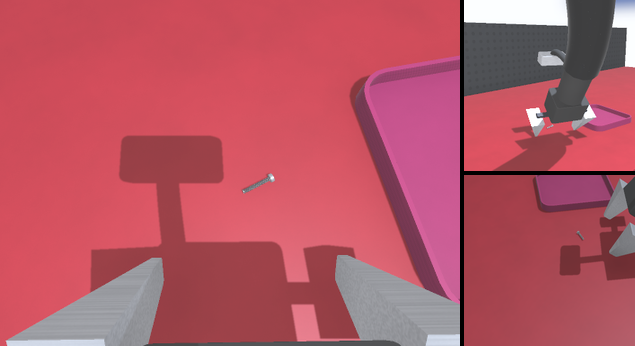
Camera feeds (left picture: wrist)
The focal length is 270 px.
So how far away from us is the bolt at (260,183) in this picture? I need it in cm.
Somewhere near 18.0 cm.

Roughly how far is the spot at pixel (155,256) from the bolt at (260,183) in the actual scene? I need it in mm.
Somewhere around 81 mm.

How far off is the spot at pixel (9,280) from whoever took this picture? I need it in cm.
16.8 cm from the camera.

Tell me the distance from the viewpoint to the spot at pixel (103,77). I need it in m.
The spot at pixel (103,77) sits about 0.215 m away.

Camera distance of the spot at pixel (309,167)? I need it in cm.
Depth: 18.7 cm.

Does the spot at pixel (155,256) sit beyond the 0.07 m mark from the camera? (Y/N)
Y

